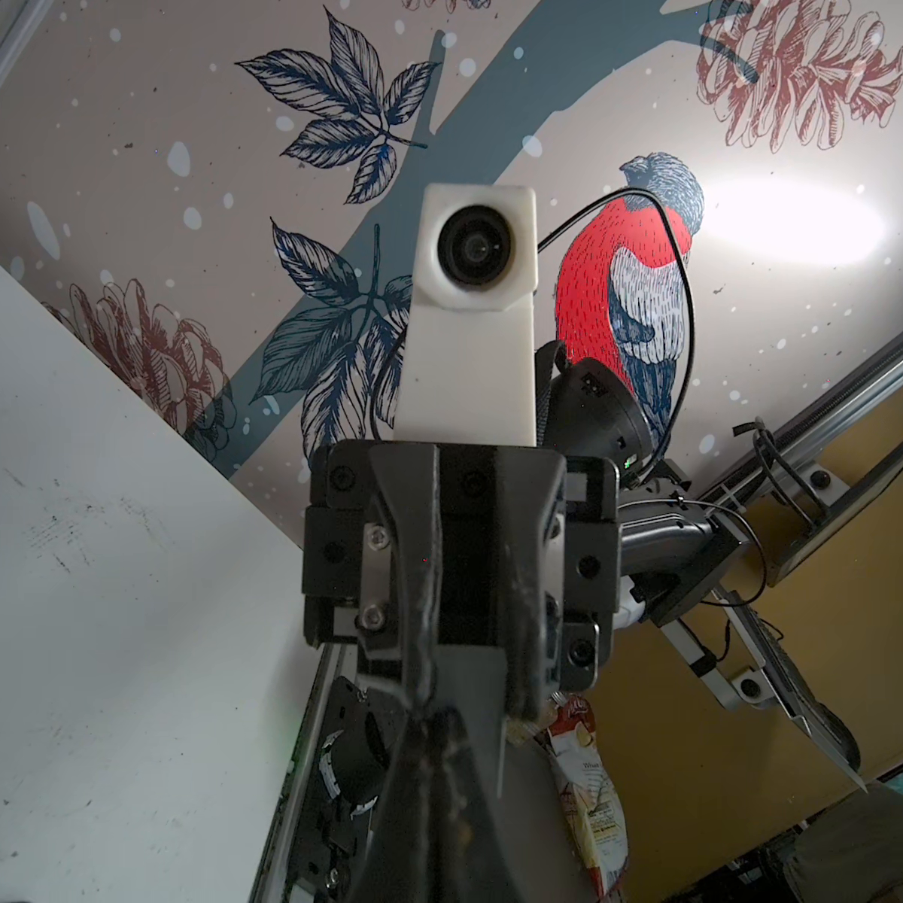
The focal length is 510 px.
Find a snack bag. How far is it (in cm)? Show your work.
Location: (585, 788)
Edges: (562, 805), (614, 788)
Size in the image = √((614 − 562)² + (805 − 788)²) = 55 px
Real size ≈ 8.5 cm
Depth = focal length × real size / size in the image = 510 × 8.5 / 55 = 78.8 cm
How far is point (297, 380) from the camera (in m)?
0.684
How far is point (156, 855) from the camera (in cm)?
34.1
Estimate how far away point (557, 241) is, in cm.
60.8
